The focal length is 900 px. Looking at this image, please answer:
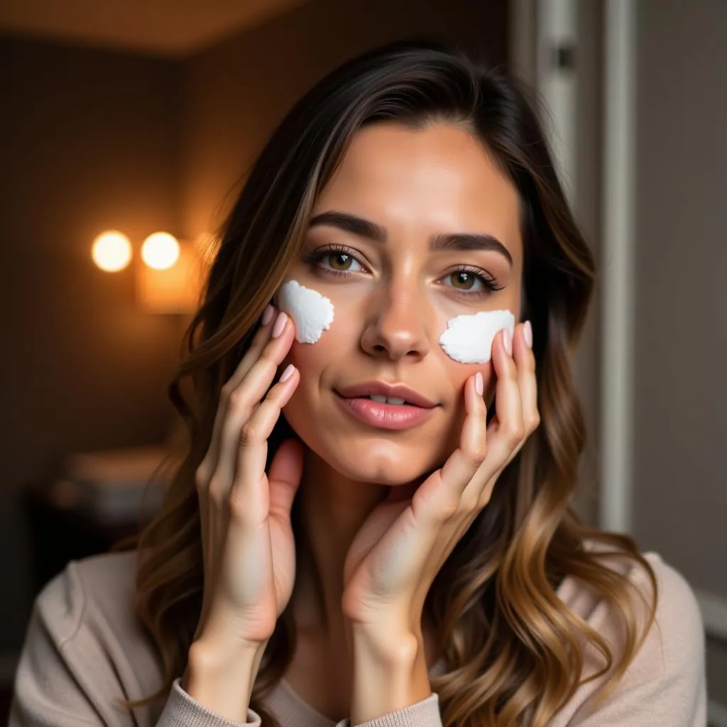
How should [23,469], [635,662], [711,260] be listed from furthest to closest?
[23,469]
[711,260]
[635,662]

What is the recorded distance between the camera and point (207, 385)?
1412mm

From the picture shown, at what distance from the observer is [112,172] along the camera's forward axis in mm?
4473

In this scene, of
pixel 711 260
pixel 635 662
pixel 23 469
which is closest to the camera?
pixel 635 662

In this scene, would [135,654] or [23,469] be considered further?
[23,469]

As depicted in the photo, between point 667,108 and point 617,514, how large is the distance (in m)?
0.86

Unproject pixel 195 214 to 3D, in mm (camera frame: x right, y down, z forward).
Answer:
(-847, -754, 4551)

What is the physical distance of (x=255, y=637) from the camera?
1.15 meters

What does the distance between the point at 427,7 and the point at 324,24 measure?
0.73m

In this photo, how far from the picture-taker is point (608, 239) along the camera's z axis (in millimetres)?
1917

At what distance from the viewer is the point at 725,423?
1.69 m

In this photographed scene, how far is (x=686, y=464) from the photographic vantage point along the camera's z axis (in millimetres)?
1791

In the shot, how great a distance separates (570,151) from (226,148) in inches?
103

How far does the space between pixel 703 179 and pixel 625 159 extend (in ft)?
0.75

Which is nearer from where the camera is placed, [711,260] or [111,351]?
[711,260]

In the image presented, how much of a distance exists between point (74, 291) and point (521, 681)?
11.8 feet

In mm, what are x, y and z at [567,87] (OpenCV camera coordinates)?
(469, -633, 2070)

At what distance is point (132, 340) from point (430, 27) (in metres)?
2.25

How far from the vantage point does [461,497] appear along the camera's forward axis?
1201 mm

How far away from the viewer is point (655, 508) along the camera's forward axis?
189cm

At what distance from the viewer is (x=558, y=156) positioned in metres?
2.02

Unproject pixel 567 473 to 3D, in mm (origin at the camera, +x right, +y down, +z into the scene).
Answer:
(319, 171, 1409)

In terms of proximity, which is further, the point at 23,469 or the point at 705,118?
the point at 23,469
